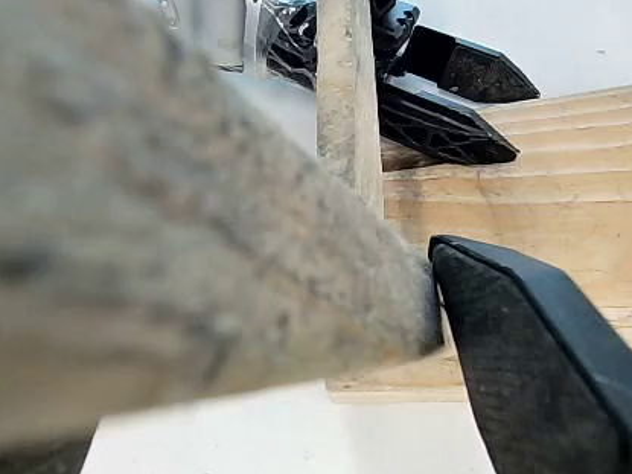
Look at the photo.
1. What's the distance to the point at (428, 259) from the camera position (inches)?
Roughly 4.1 inches from the viewpoint.
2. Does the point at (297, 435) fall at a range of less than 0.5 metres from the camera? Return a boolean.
true
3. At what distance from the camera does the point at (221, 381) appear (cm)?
That's 6.0 centimetres.
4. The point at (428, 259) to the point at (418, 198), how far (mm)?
Around 149 millimetres.
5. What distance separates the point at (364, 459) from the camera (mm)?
About 209 millimetres.
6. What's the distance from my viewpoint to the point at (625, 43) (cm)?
It's roughly 27.3 centimetres from the lens.
